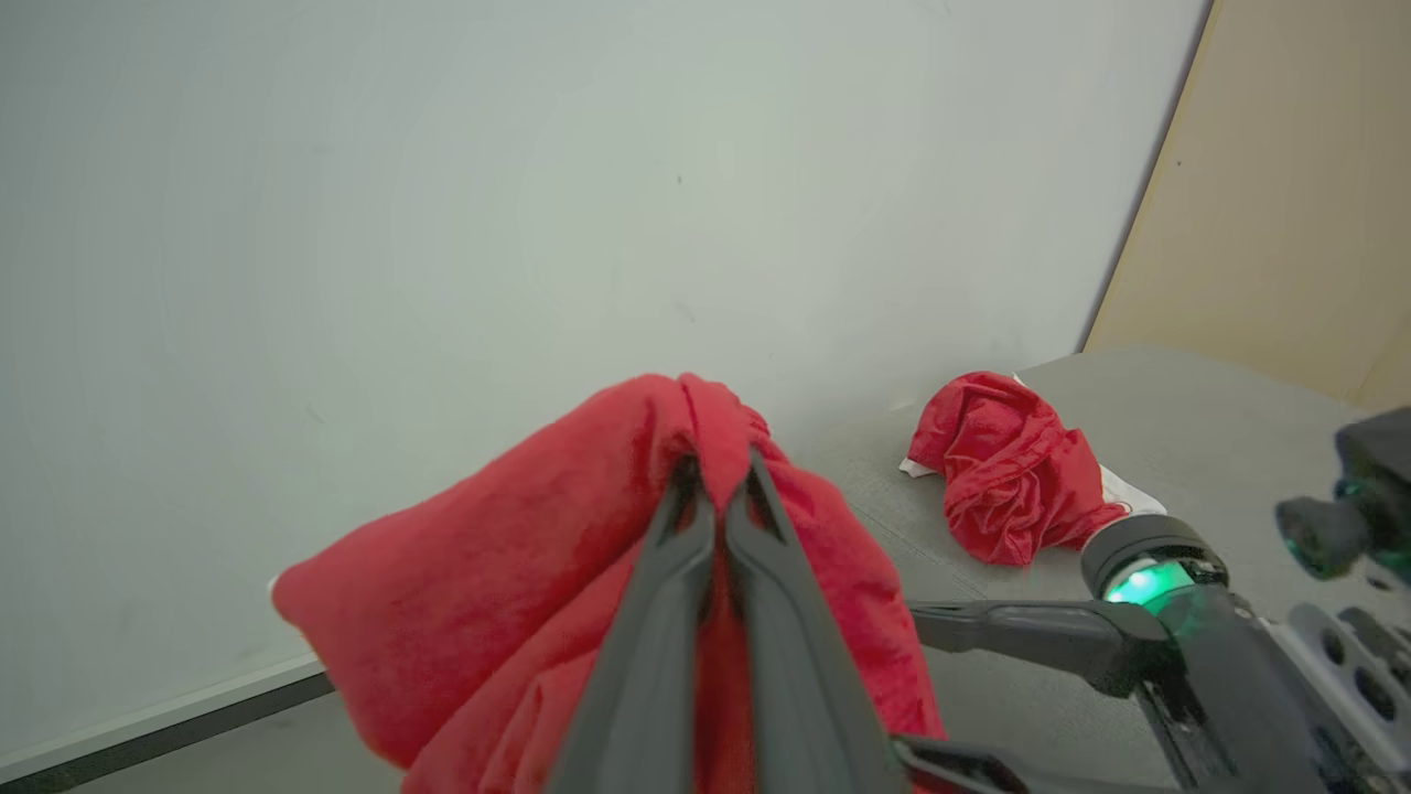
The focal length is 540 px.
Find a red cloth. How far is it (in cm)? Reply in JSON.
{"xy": [1016, 464], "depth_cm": 42.9}
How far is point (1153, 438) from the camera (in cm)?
60.7
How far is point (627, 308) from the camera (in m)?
0.660
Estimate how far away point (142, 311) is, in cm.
40.4
